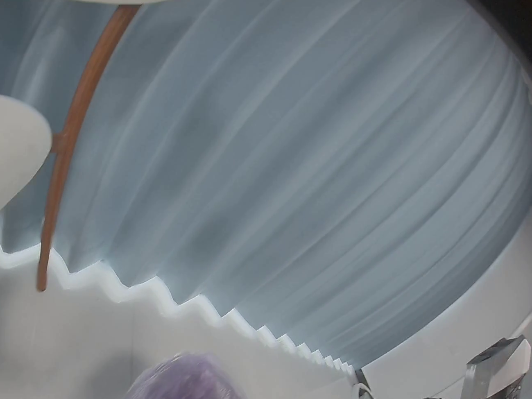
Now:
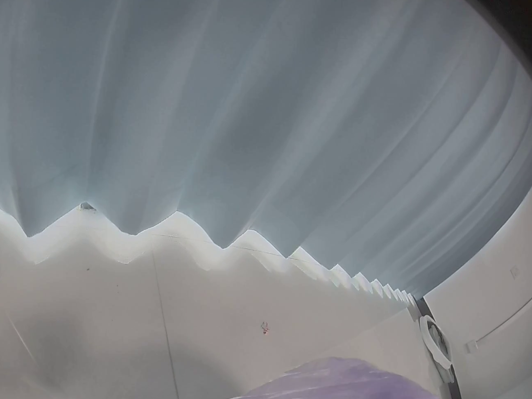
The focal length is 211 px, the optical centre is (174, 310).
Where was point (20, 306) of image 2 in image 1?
[58, 310]
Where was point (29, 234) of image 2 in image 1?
[71, 271]
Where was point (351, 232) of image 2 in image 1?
[272, 306]
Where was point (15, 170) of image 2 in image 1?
[76, 239]
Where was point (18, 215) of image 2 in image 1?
[67, 259]
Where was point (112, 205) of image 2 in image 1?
[119, 268]
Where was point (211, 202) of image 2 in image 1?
[175, 276]
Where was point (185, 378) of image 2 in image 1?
[138, 369]
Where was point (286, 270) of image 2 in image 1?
[221, 326]
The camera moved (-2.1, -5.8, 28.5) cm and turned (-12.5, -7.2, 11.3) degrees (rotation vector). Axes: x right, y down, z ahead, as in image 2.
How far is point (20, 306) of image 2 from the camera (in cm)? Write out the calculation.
Match in image 1: (58, 310)
Lens distortion: too large to triangulate
Estimated depth ≈ 27.5 cm
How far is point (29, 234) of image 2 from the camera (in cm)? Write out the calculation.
Match in image 1: (71, 271)
Lens distortion: too large to triangulate
Estimated depth ≈ 30.5 cm
